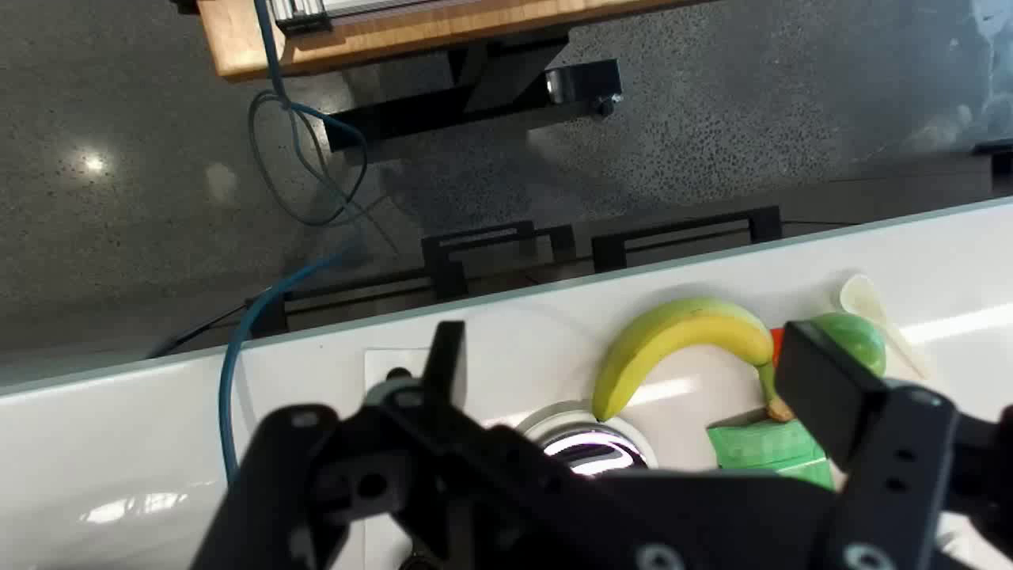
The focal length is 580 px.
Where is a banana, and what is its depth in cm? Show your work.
Pixel: (694, 319)
Opposite edges: (599, 372), (761, 323)
Span in pixels = √((761 − 599)² + (372 − 323)²) = 169 px
Actual span ≈ 14.8 cm
Depth = focal length × actual span ÷ span in pixels = 580 × 14.8 ÷ 169 = 50.8 cm
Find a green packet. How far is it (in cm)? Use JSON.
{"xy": [768, 444], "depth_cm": 52.6}
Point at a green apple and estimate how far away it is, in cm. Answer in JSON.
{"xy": [849, 329], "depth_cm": 50.5}
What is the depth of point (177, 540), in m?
0.473
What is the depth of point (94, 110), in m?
1.199
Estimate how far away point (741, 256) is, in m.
0.527
